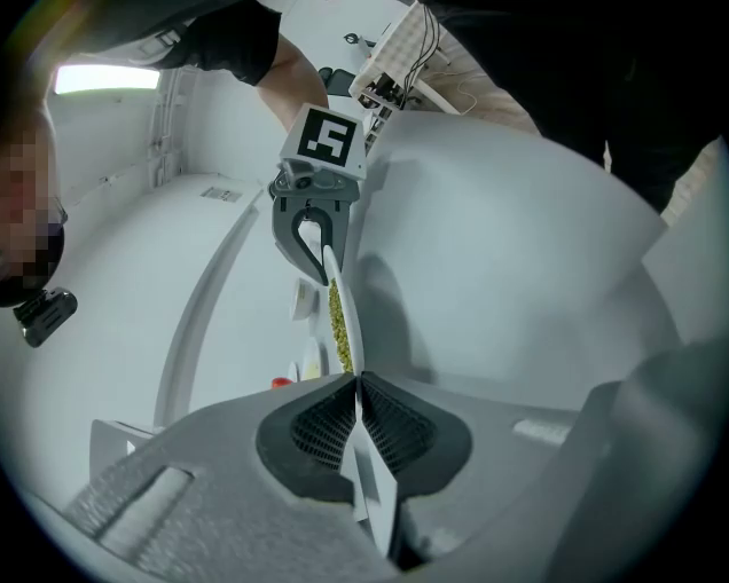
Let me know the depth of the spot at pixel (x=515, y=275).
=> Roughly 7.2 cm from the viewpoint.
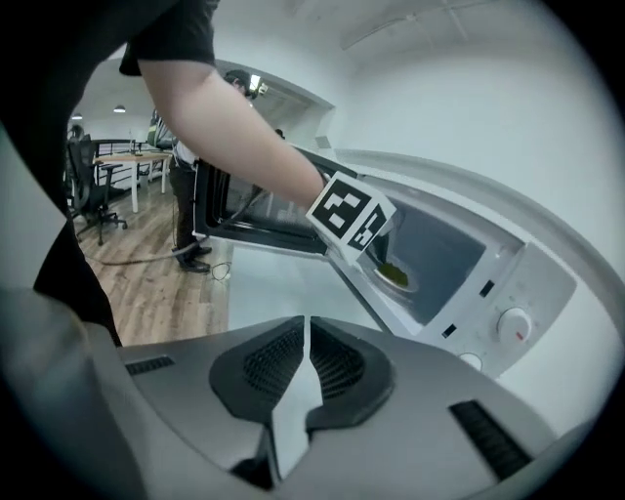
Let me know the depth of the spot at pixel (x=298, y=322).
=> Roughly 10.0 cm from the viewpoint.
